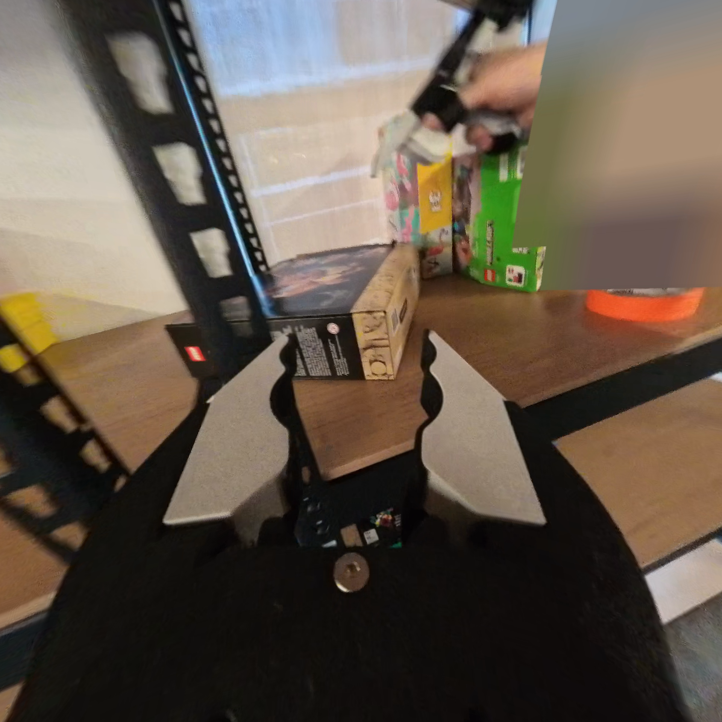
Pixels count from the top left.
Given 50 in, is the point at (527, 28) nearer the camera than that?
Yes
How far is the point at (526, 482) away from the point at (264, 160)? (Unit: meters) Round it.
It comes to 0.75 m.
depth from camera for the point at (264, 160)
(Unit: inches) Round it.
The depth is 25 in.
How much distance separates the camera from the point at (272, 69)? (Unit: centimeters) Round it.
I'd estimate 57 cm.
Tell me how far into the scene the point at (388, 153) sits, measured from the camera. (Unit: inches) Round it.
Around 12 in.
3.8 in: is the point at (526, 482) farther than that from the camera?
No
